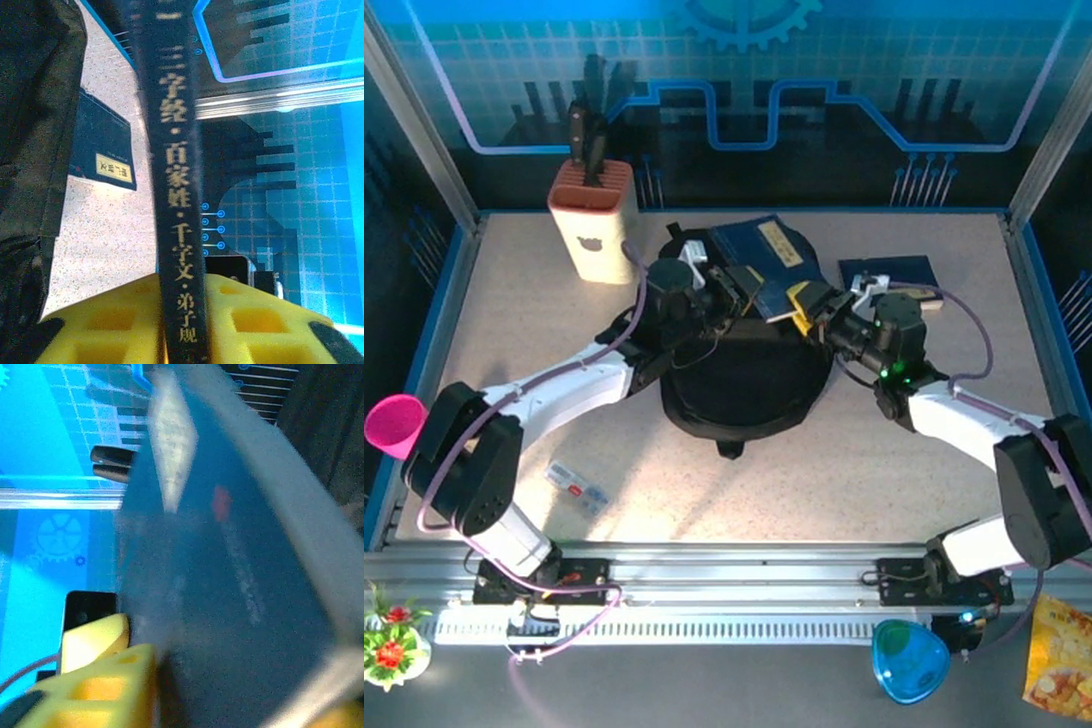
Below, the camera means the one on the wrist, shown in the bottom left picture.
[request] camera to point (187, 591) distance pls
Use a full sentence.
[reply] Point (187, 591) is at a depth of 7.1 cm.
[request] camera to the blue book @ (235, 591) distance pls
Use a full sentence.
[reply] The blue book @ (235, 591) is at a depth of 5.1 cm.
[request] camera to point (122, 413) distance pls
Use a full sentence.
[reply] Point (122, 413) is at a depth of 56.2 cm.
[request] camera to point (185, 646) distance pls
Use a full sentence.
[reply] Point (185, 646) is at a depth of 7.1 cm.
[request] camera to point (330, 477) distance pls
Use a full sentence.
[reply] Point (330, 477) is at a depth of 22.6 cm.
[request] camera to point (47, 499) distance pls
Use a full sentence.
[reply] Point (47, 499) is at a depth of 80.8 cm.
